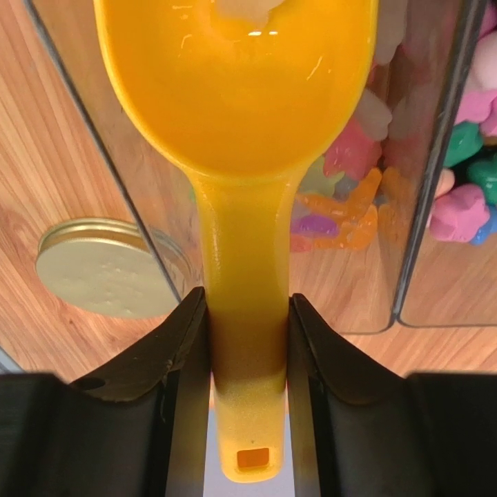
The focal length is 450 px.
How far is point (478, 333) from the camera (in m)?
0.304
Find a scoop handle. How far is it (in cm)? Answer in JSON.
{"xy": [244, 209], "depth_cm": 10.2}
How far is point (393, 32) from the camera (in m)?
0.128
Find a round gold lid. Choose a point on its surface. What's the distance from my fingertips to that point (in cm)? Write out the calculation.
Where the fingertips would meet: at (250, 298), depth ≈ 14.9 cm
Round gold lid: at (96, 266), depth ≈ 23.8 cm
Ahead = object depth - fingertip depth = 23.8 - 14.9 = 8.9 cm
Right of the fingertips ≈ -8.3 cm
Down from the fingertips ≈ -0.7 cm
Total distance = √(ahead² + right² + down²) = √(8.9² + (-8.3)² + (-0.7)²) = 12.2 cm
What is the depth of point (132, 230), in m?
0.225
